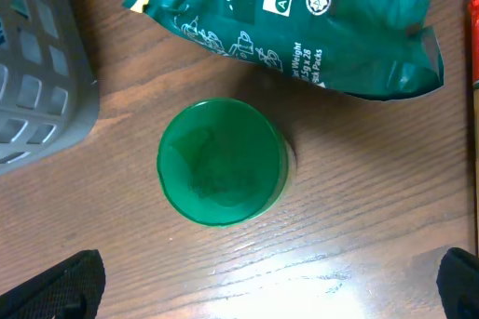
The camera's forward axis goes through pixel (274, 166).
Identify the green-lidded jar and give its position relative to the camera as x, y, z in cm, using the axes x forward, y left, z up. -> 15.0, 2.5, 0.2
